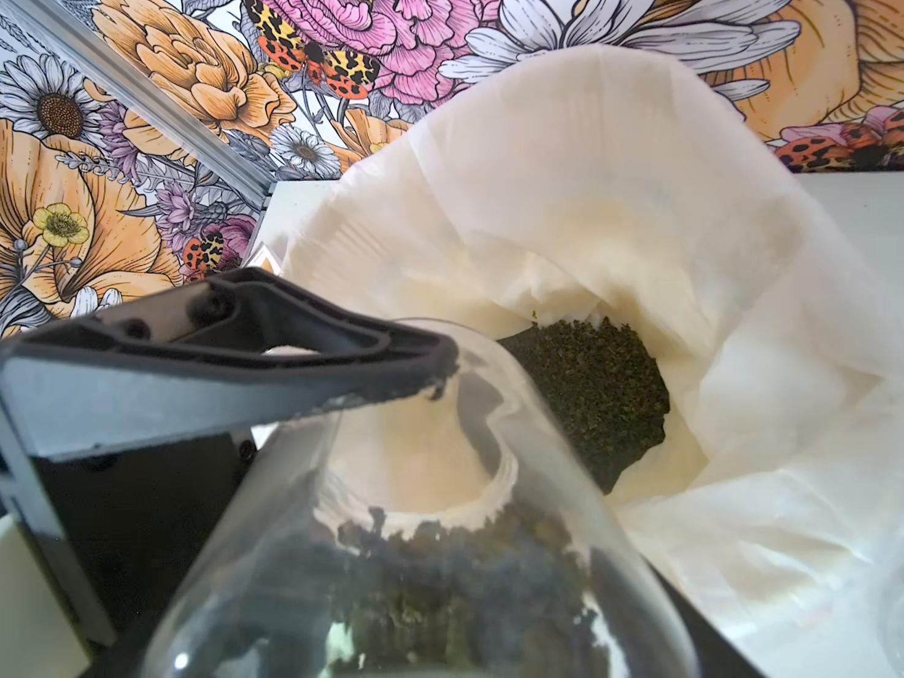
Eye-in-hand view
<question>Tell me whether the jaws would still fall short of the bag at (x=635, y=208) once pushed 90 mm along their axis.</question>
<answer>Yes</answer>
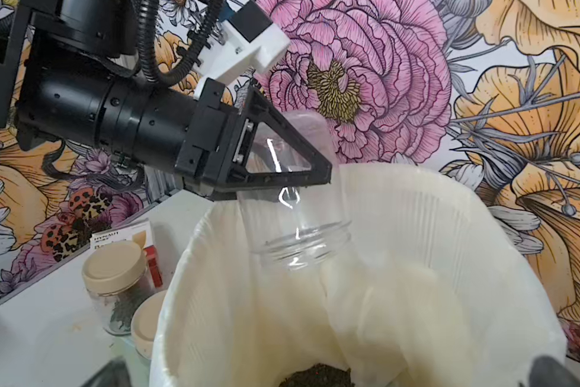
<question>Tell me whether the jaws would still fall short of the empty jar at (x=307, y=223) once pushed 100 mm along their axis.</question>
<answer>Yes</answer>
